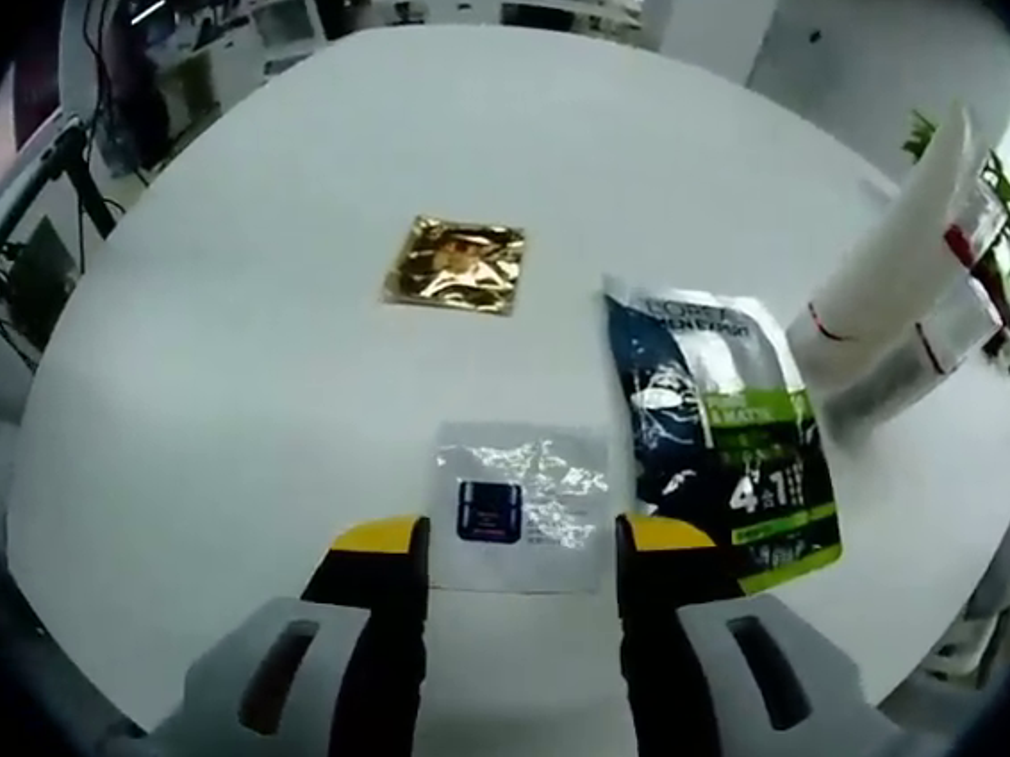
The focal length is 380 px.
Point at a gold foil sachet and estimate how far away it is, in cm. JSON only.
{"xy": [452, 265], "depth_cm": 18.7}
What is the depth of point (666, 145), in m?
0.31
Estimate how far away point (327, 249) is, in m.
0.19
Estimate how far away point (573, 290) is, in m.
0.19
